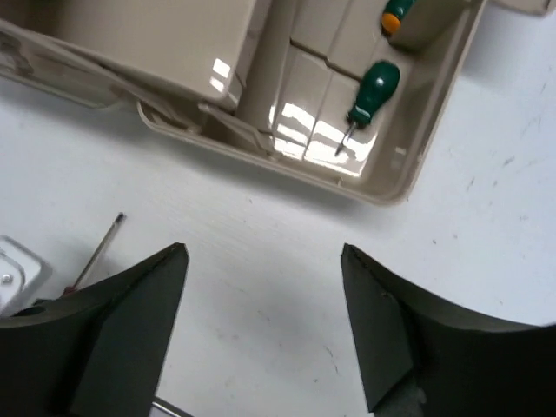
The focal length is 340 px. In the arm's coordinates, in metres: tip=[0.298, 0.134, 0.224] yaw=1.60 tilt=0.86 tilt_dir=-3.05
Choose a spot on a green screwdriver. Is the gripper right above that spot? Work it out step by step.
Green screwdriver: pixel (375, 91)
Going straight down, the gripper lands at: (285, 223)
Offset right in the image ≈ 0.085 m
Offset up in the image ≈ 0.127 m
Image right, in the arm's axes = (cos(yaw), sin(yaw)) = (cos(1.60), sin(1.60)) = (-0.029, 1.000)
Image up, in the arm's axes = (-sin(yaw), cos(yaw)) = (-1.000, -0.029)
Move = offset right · image right + offset up · image up = 0.085 · (-0.029, 1.000) + 0.127 · (-1.000, -0.029) = (-0.129, 0.081) m
Target = tip + move = (0.298, 0.134) + (-0.129, 0.081) = (0.169, 0.215) m
Distance to move = √((-0.129)² + 0.081²) = 0.152 m
Lined up (within 0.02 m)? 0.152 ≥ 0.02, so no
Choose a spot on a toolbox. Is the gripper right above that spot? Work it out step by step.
Toolbox: pixel (435, 129)
Going straight down, the gripper lands at: (285, 223)
Offset right in the image ≈ 0.112 m
Offset up in the image ≈ 0.075 m
Image right, in the arm's axes = (cos(yaw), sin(yaw)) = (cos(1.60), sin(1.60)) = (-0.029, 1.000)
Image up, in the arm's axes = (-sin(yaw), cos(yaw)) = (-1.000, -0.029)
Move = offset right · image right + offset up · image up = 0.112 · (-0.029, 1.000) + 0.075 · (-1.000, -0.029) = (-0.078, 0.110) m
Target = tip + move = (0.298, 0.134) + (-0.078, 0.110) = (0.220, 0.244) m
Distance to move = √((-0.078)² + 0.110²) = 0.135 m
Lined up (within 0.02 m)? 0.135 ≥ 0.02, so no
